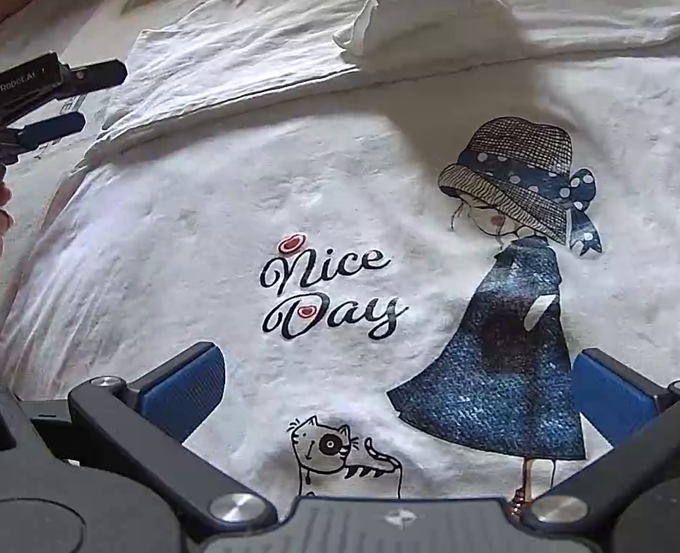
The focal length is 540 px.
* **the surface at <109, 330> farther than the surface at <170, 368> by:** 17.3 cm
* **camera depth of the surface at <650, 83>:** 21.7 cm
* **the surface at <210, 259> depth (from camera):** 28.3 cm
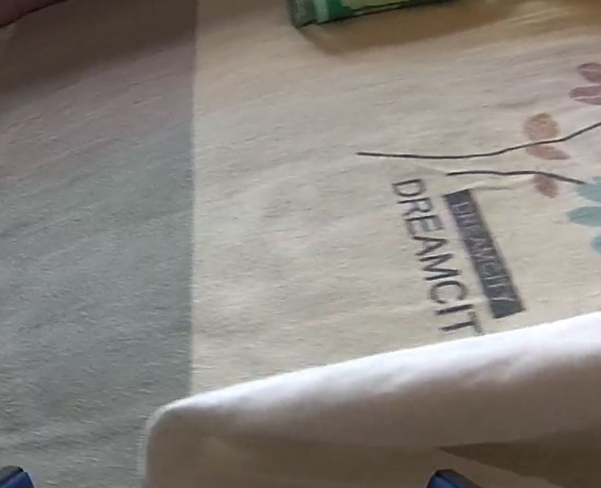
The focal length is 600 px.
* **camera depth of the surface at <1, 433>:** 23.3 cm
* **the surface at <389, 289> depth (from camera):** 24.2 cm
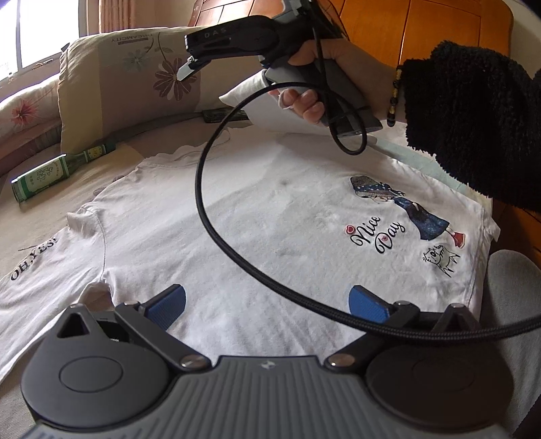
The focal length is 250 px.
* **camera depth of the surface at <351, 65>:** 17.9 cm
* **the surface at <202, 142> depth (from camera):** 44.1 cm
